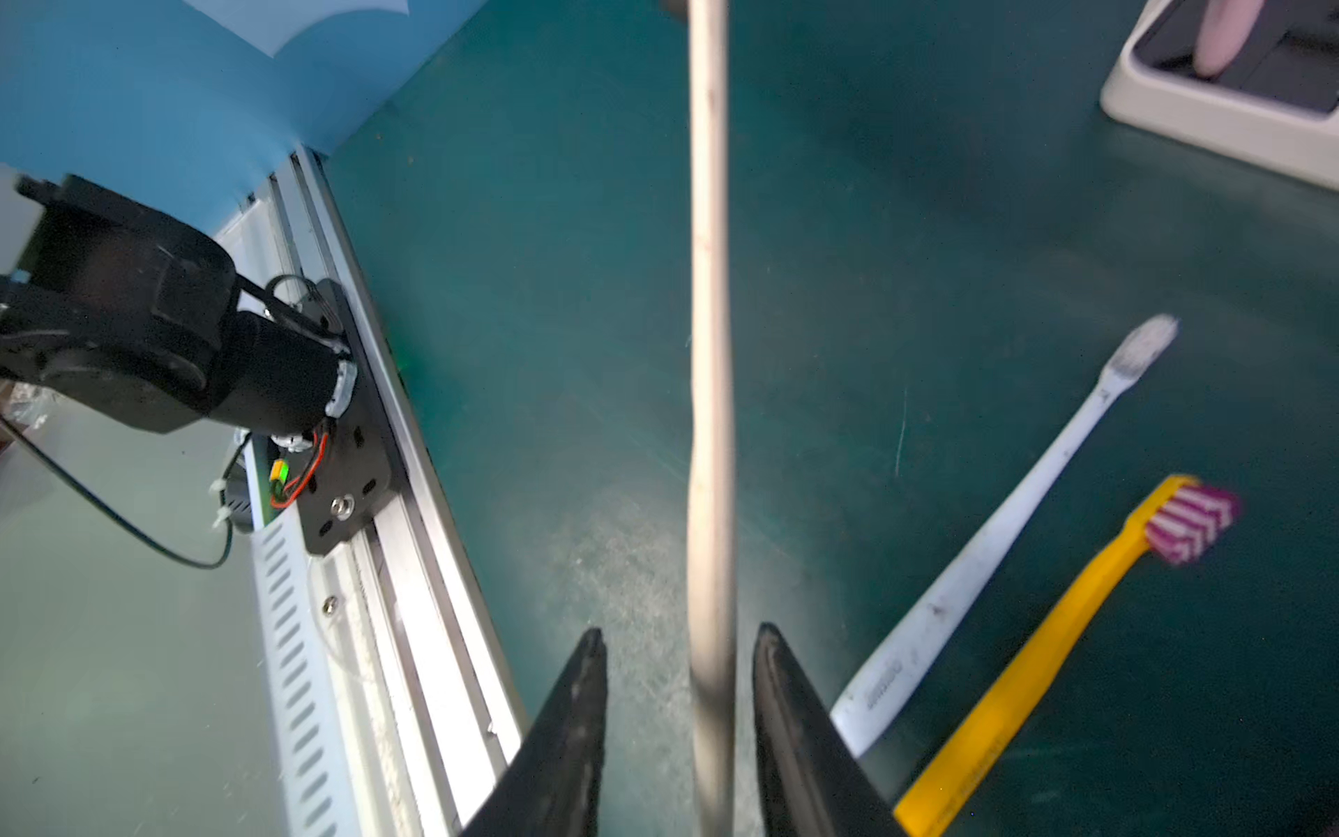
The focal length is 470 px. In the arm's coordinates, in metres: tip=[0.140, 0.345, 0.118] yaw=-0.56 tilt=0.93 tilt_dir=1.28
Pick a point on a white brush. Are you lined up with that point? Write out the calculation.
White brush: at (886, 681)
Where the gripper would land if it went straight down: (763, 639)
Gap right in the picture ≈ 0.042 m
Gap up in the picture ≈ -0.012 m
Picture right, in the arm's axes = (cos(yaw), sin(yaw)) = (cos(-0.56), sin(-0.56)) = (0.847, -0.531)
Picture up, in the arm's axes = (-sin(yaw), cos(yaw)) = (0.531, 0.847)
Move = gap right × picture right + gap up × picture up = 0.042 × (0.847, -0.531) + (-0.012) × (0.531, 0.847) = (0.029, -0.032) m
Goal = tip + move = (0.140, 0.345) + (0.029, -0.032) = (0.169, 0.313) m
Distance to move = √(0.029² + (-0.032)²) = 0.043 m
Lined up (within 0.02 m)? 0.043 ≥ 0.02, so no
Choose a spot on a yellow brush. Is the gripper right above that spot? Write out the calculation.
Yellow brush: at (1178, 521)
Where the gripper would land if it went straight down: (763, 639)
Gap right in the picture ≈ 0.135 m
Gap up in the picture ≈ 0.034 m
Picture right, in the arm's axes = (cos(yaw), sin(yaw)) = (cos(-0.56), sin(-0.56)) = (0.847, -0.531)
Picture up, in the arm's axes = (-sin(yaw), cos(yaw)) = (0.531, 0.847)
Move = gap right × picture right + gap up × picture up = 0.135 × (0.847, -0.531) + 0.034 × (0.531, 0.847) = (0.132, -0.043) m
Goal = tip + move = (0.140, 0.345) + (0.132, -0.043) = (0.272, 0.302) m
Distance to move = √(0.132² + (-0.043)²) = 0.139 m
Lined up (within 0.02 m)? 0.139 ≥ 0.02, so no
